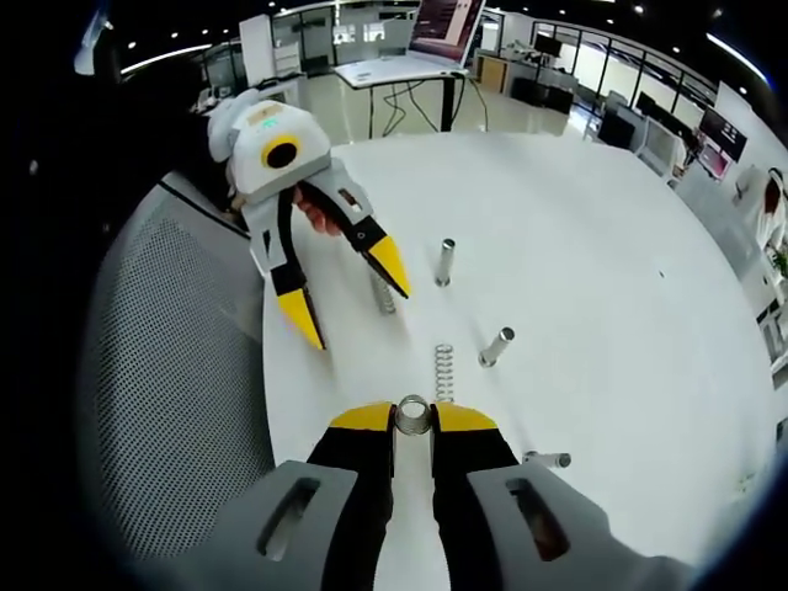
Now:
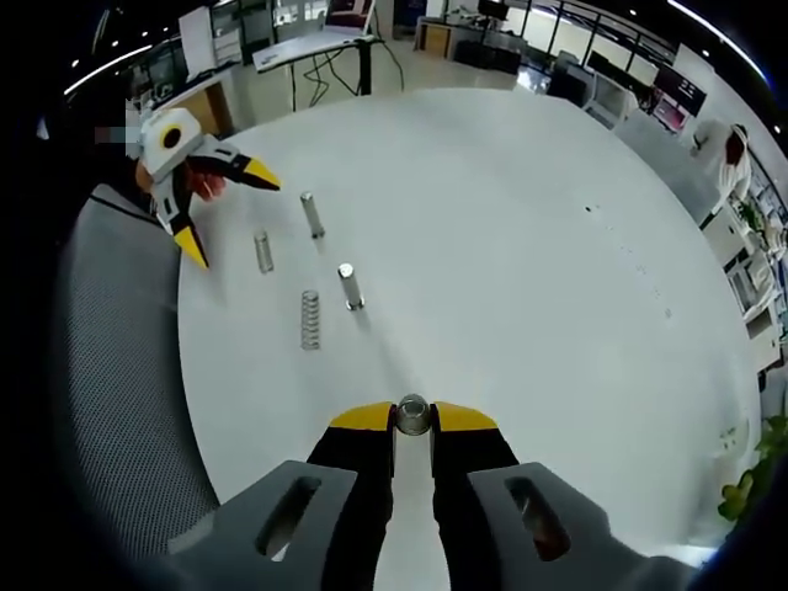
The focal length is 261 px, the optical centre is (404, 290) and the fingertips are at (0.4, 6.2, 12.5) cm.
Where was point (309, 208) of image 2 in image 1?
[446, 256]
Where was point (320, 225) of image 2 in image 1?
[447, 273]
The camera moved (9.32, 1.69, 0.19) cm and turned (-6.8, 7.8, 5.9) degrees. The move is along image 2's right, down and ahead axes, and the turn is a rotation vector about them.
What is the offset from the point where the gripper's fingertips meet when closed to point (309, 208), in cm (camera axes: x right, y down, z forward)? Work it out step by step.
Match in image 1: (446, 256)
Lens distortion: too large to triangulate
Estimated depth ~ 23.3 cm
Right of the camera ~ -9.2 cm
Down from the camera ~ -8.0 cm
Offset = (right, down, depth) - fingertips = (-9.2, -8.0, 23.3) - (0.4, 6.2, 12.5) = (-9.6, -14.2, 10.8) cm
Is that point where the fingertips would close? no
